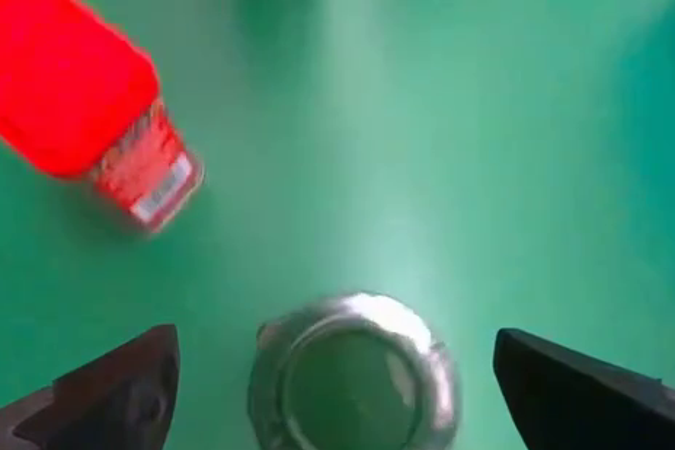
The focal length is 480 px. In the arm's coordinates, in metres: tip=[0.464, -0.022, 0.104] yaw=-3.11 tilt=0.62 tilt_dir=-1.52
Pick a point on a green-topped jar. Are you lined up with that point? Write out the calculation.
Green-topped jar: pixel (352, 396)
Going straight down, the gripper lands at: (342, 346)
Gap right in the picture ~ 0.002 m
Gap up in the picture ~ -0.011 m
Picture right, in the arm's axes = (cos(yaw), sin(yaw)) = (cos(-3.11), sin(-3.11)) = (-1.000, -0.032)
Picture up, in the arm's axes = (-sin(yaw), cos(yaw)) = (0.032, -1.000)
Move = gap right * picture right + gap up * picture up = 0.002 * (-1.000, -0.032) + (-0.011) * (0.032, -1.000) = (-0.002, 0.011) m
New position = tip + move = (0.464, -0.022) + (-0.002, 0.011) = (0.462, -0.011) m
Length of the move = sqrt((-0.002)**2 + 0.011**2) = 0.011 m
Lined up (within 0.02 m)? 0.011 < 0.02, so yes
